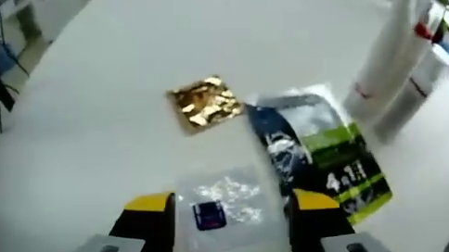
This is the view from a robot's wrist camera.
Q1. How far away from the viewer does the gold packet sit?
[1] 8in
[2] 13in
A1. [1]

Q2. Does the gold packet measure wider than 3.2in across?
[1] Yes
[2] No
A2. [2]

